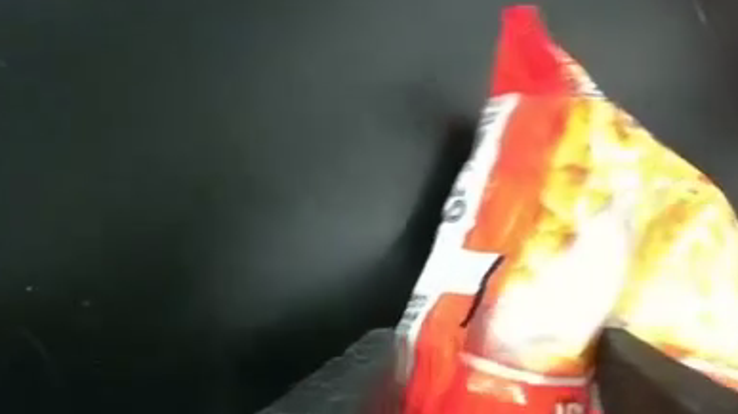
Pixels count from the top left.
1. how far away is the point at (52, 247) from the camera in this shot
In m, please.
0.117 m
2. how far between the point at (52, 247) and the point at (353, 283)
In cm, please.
5.5 cm
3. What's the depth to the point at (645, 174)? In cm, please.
10.1 cm
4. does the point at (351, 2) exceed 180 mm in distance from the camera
no
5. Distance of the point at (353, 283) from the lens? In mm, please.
129 mm
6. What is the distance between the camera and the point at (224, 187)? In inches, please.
4.9 in
